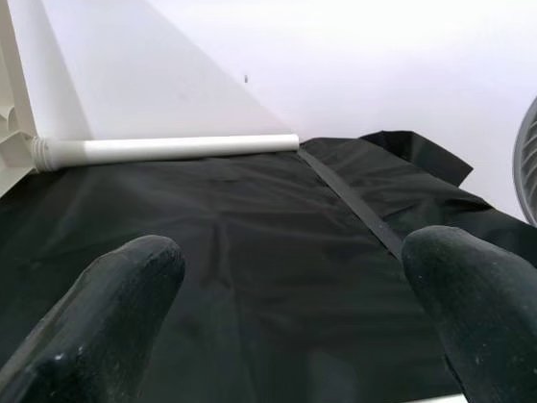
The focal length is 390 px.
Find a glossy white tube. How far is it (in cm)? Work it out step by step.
Location: (54, 155)
Endpoints: (33, 155), (290, 150)
Span in the image = √((290 - 33)² + (155 - 150)²) = 257 px
True span ≈ 37.8 cm
Distance = focal length × true span / span in the image = 390 × 37.8 / 257 = 57.4 cm
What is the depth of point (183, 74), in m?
0.597
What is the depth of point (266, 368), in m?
0.203
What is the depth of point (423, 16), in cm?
61.6
